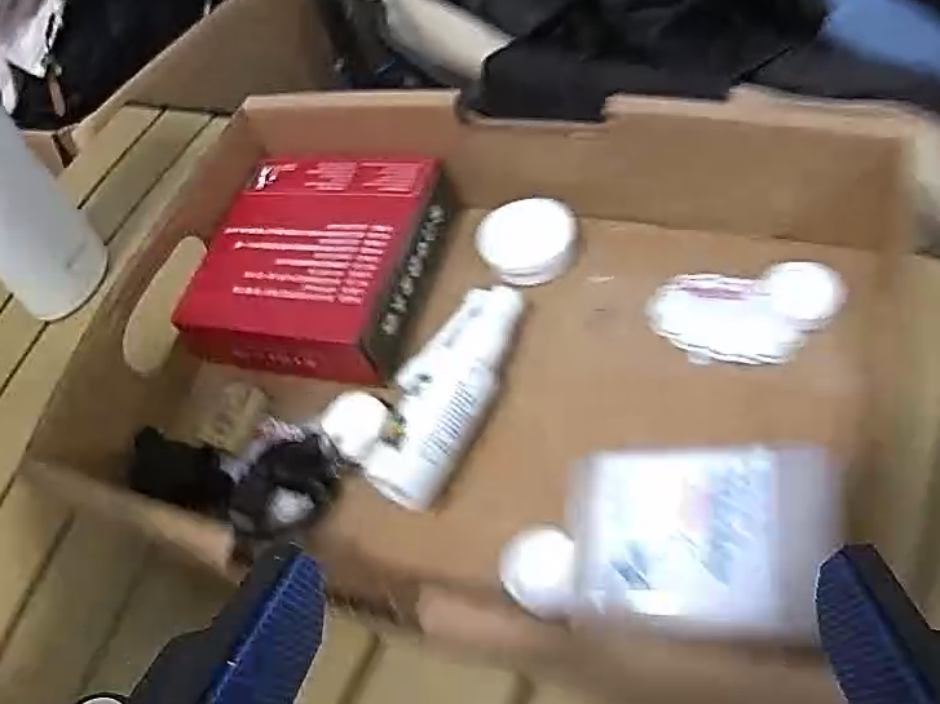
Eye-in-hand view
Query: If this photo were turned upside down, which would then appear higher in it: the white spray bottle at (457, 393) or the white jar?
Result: The white spray bottle
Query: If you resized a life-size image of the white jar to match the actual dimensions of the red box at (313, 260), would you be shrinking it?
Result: No
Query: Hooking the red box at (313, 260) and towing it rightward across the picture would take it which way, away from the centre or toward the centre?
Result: Toward the centre
